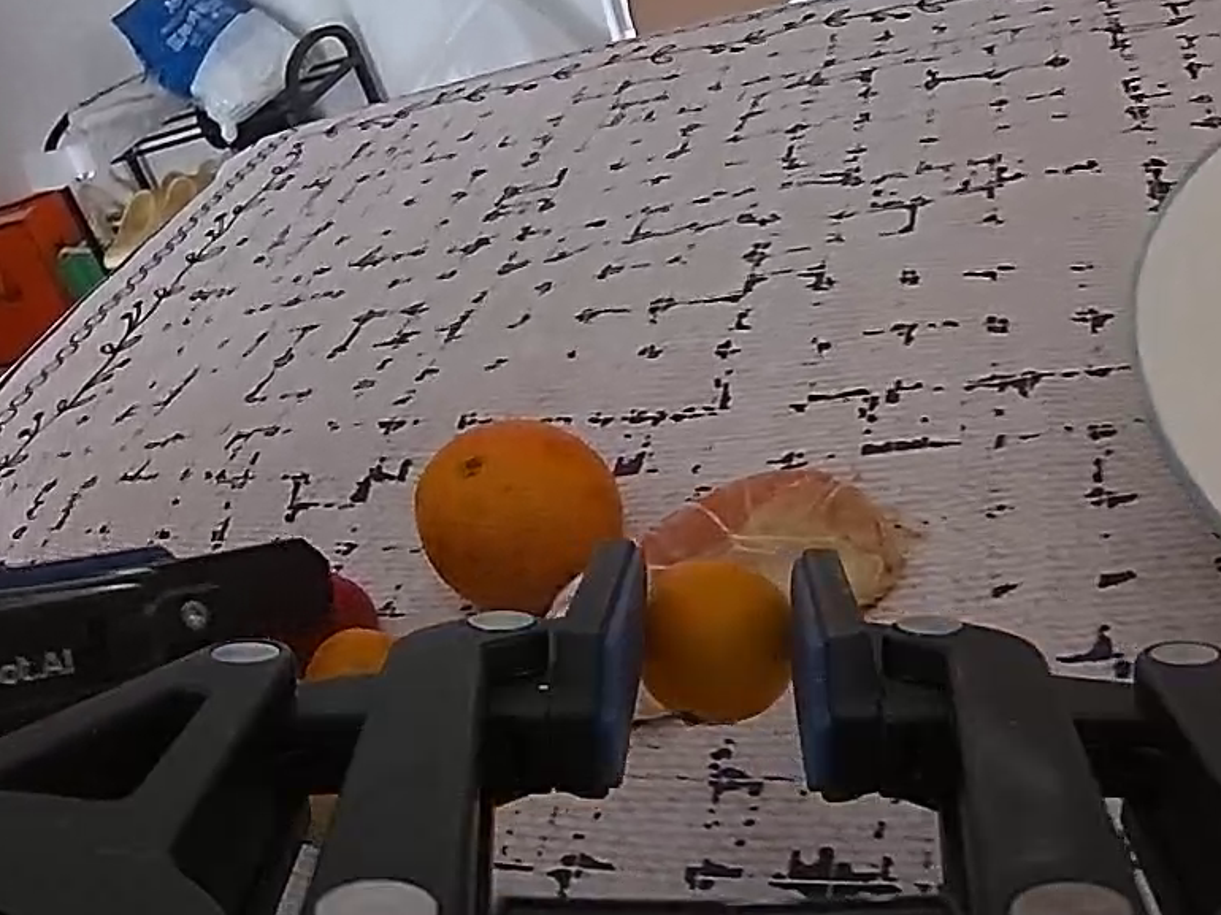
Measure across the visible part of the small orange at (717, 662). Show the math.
Physical size ≈ 1.8 cm
Opposite edges: (716, 724), (720, 561)
Size in pixels = sqrt((720 - 716)^2 + (724 - 561)^2) = 163 px
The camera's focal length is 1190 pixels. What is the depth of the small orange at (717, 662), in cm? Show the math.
Distance from the camera = focal length * physical size / size in pixels = 1190 * 1.8 / 163 = 13.1 cm
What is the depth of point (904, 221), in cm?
31.8
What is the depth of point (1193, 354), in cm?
19.6
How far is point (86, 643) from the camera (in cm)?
15.5
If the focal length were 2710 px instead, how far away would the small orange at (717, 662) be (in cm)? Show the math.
Distance from the camera = focal length * physical size / size in pixels = 2710 * 1.8 / 163 = 29.9 cm
